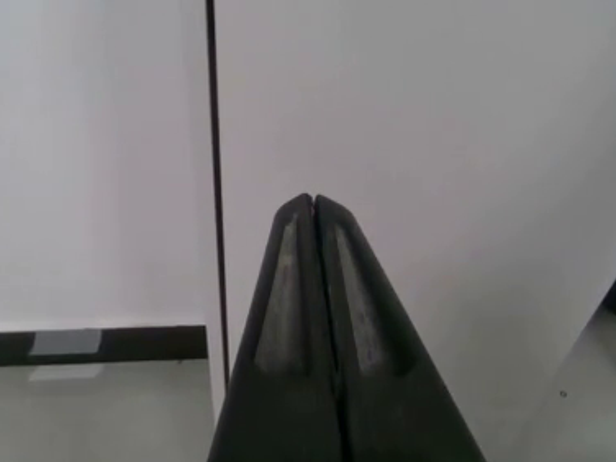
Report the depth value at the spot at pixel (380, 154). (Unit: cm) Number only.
26.2
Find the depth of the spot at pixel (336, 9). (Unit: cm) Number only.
21.6
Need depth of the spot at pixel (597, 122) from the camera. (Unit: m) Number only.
0.266
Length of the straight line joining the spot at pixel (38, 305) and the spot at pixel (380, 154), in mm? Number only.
521
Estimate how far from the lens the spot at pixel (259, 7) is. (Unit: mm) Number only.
212
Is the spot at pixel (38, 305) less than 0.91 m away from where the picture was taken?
yes
